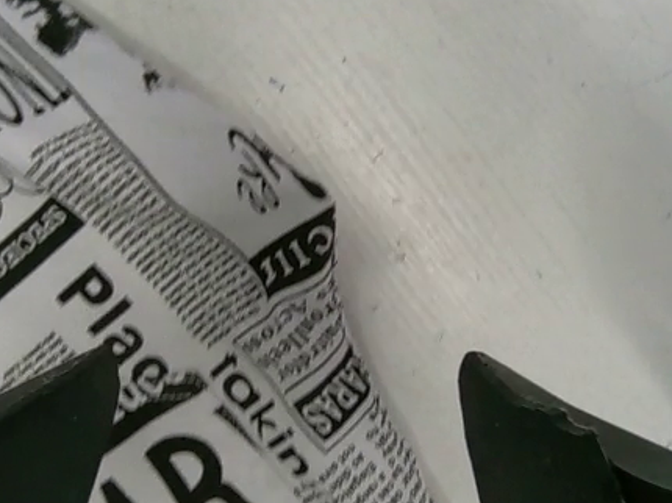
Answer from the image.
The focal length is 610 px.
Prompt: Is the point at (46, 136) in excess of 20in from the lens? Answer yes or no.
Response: No

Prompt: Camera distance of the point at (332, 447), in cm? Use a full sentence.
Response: The point at (332, 447) appears at a camera distance of 24.0cm.

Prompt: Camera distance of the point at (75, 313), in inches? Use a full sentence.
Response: The camera is separated from the point at (75, 313) by 9.4in.

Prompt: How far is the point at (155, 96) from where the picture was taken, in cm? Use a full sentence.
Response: Along the camera's viewing axis, the point at (155, 96) is 23.3cm out.

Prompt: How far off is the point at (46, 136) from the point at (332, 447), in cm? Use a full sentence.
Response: Measured in 3D, the distance from the point at (332, 447) to the point at (46, 136) is 16.4cm.

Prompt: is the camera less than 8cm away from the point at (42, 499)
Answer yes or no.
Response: No

